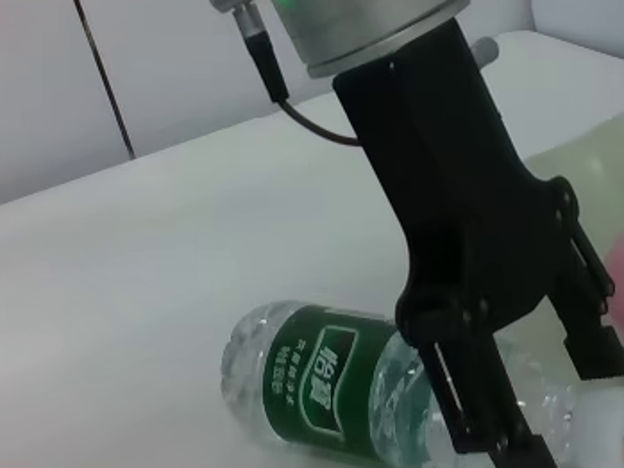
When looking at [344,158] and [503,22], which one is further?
[503,22]

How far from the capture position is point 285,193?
0.74 meters

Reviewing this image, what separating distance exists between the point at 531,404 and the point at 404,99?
141 mm

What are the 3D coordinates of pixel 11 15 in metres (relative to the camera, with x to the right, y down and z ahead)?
(-0.226, -0.166, 0.840)

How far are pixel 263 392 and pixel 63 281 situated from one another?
28.9 cm

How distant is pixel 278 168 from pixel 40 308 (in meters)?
0.20

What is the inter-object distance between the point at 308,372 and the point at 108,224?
1.218 ft

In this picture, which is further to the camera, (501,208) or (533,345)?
(533,345)

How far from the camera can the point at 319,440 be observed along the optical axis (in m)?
0.44

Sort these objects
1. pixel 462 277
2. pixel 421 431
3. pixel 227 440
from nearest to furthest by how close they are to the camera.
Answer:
pixel 462 277, pixel 421 431, pixel 227 440

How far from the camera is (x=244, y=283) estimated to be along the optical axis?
0.64m

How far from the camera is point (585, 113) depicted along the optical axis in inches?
29.24

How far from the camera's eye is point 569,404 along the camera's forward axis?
1.274ft

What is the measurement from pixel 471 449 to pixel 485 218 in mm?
74

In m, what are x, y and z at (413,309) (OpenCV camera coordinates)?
(0.031, 0.024, 0.333)

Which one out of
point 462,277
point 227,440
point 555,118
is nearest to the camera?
point 462,277

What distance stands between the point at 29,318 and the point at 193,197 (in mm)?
162

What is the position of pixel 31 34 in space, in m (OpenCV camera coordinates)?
(-0.214, -0.153, 0.850)

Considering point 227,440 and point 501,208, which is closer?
point 501,208

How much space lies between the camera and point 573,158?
21.46 inches

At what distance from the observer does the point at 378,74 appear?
0.32 m

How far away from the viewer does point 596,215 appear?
1.773 feet

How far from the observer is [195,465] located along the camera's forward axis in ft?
1.59
